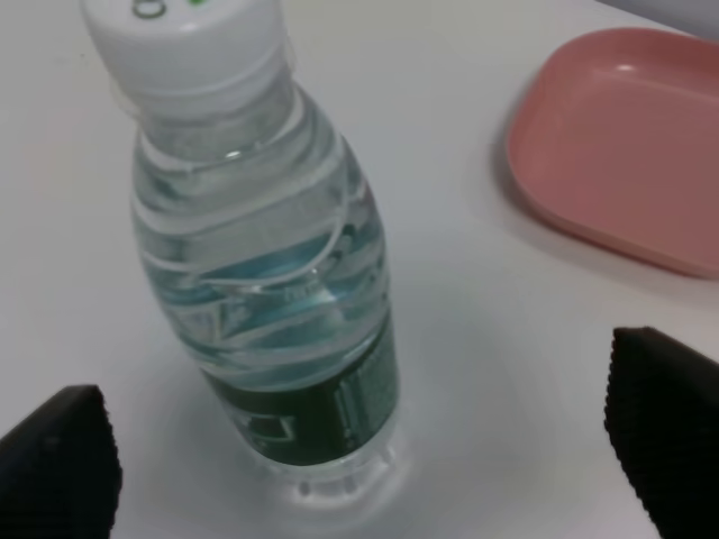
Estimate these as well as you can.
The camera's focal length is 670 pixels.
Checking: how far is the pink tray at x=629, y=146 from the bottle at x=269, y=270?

0.241 m.

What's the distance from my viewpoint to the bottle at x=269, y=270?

0.147 m.

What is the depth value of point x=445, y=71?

0.381 m.

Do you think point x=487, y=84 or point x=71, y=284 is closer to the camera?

Point x=71, y=284.

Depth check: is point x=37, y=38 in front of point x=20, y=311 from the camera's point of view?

No.

